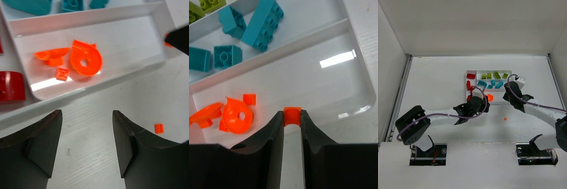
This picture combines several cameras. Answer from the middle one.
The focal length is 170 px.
- The tiny orange square at (249, 98) width, in centimetres? Answer in JSON.
- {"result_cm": 1.9}
- What's the distance from my viewpoint to the white tray at (361, 70), in centimetres? Answer in JSON.
- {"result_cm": 20.5}
- What's the camera depth reading for the small orange lego at (292, 115), in centimetres? Answer in JSON.
- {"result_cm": 14.6}
